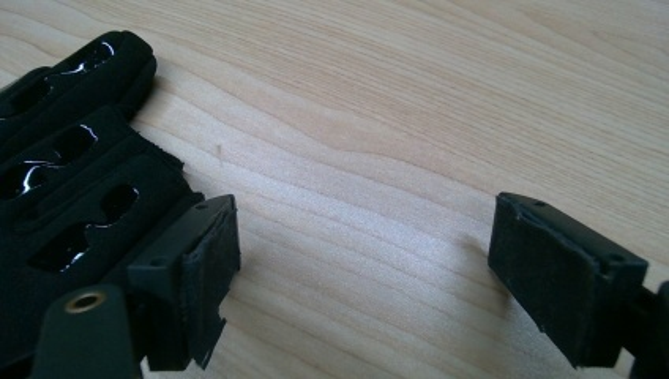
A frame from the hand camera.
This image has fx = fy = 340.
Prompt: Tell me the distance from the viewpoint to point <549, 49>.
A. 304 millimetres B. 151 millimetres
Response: B

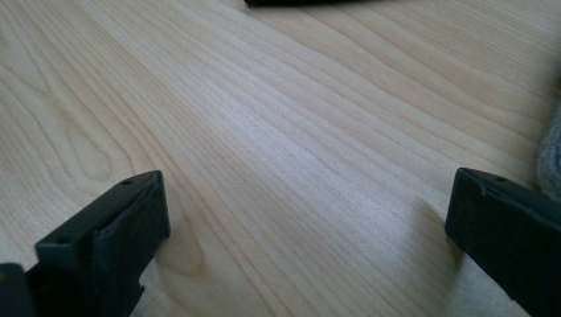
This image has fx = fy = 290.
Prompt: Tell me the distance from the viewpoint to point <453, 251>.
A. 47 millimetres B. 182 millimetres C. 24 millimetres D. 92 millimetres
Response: D

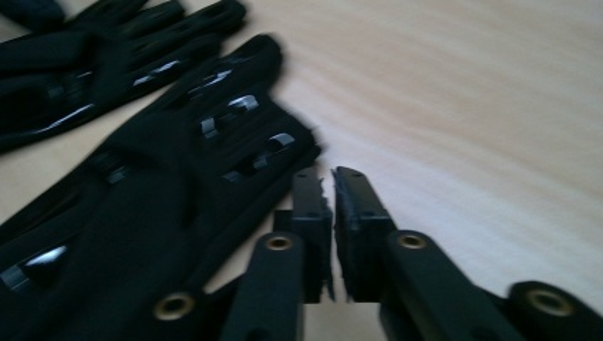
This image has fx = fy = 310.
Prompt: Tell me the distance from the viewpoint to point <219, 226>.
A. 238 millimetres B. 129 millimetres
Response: B

